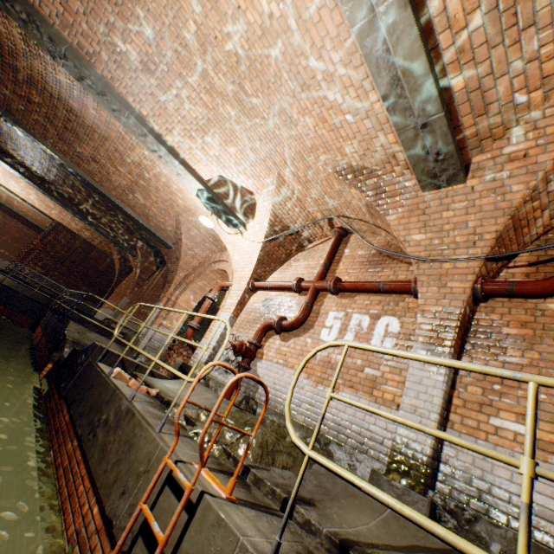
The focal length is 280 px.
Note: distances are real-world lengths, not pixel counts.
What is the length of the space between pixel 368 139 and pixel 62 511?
597 cm

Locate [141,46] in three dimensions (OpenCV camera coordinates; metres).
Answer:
(-2.26, -3.86, 4.63)

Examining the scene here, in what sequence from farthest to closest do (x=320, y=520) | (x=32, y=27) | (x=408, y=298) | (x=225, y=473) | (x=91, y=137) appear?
(x=91, y=137) > (x=32, y=27) > (x=408, y=298) > (x=225, y=473) > (x=320, y=520)

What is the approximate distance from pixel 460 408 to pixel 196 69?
6.24 m

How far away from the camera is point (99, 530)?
8.07 ft

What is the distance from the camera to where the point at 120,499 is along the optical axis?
7.94 feet

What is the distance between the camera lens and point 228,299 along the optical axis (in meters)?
7.63

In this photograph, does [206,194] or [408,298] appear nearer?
[408,298]

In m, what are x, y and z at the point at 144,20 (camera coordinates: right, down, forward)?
(-2.05, -3.98, 4.29)

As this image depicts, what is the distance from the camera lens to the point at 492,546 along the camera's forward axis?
242cm

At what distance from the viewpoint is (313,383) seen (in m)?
4.65

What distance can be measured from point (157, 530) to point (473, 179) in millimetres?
4904

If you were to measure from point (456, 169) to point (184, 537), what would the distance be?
4.70 m

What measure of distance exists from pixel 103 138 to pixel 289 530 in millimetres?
9332

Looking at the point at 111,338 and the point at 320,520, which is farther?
the point at 111,338

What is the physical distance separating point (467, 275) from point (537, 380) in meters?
2.88

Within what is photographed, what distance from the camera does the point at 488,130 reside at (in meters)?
3.33

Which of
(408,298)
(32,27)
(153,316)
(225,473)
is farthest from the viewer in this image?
(153,316)

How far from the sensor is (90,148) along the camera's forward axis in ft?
27.0

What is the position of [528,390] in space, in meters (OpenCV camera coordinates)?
(1.15, 0.52, 1.27)

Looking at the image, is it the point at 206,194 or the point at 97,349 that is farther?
the point at 206,194

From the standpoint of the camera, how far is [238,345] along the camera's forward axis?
566cm

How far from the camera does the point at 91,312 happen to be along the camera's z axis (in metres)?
17.6
